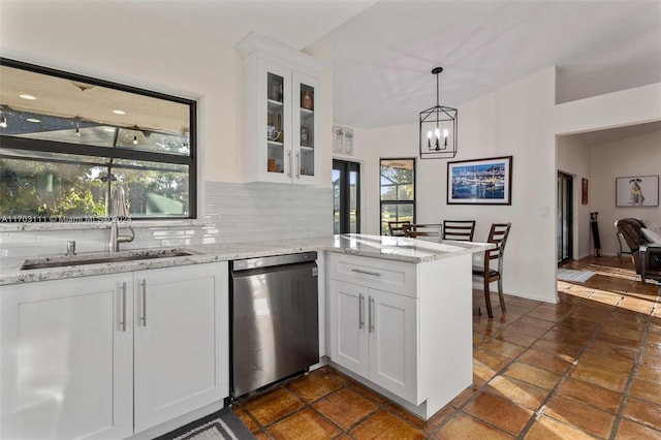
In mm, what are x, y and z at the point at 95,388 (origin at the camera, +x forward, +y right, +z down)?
(1390, -1019, 732)

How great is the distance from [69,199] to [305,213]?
1633 mm

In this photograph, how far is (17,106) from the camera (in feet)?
5.74

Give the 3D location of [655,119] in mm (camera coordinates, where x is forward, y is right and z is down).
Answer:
(3318, 3363, -1043)

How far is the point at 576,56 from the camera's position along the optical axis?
3.62m

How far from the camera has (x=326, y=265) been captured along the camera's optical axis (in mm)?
2189

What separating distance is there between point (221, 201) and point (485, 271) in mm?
2639

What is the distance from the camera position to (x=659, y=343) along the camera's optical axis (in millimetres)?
2637

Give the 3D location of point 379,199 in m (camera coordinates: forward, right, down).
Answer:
(5.28, 0.81, -0.33)

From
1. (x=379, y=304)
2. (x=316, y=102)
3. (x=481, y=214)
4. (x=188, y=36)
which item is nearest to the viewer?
(x=379, y=304)

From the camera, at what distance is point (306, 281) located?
6.77 feet

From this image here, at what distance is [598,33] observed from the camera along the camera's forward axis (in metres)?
3.22

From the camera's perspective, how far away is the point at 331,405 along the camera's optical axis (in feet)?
6.07

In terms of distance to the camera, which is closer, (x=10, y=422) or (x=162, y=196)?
(x=10, y=422)

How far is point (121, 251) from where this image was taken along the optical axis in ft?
6.24

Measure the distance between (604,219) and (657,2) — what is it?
6.08m

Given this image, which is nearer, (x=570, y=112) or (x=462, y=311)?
(x=462, y=311)

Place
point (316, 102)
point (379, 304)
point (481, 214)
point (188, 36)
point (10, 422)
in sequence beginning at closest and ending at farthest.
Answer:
1. point (10, 422)
2. point (379, 304)
3. point (188, 36)
4. point (316, 102)
5. point (481, 214)

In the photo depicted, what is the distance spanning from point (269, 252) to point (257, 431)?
0.92m

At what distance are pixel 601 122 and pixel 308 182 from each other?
11.2 ft

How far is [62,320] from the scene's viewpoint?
1.32 meters

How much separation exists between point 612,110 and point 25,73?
5087mm

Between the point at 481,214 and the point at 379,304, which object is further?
the point at 481,214
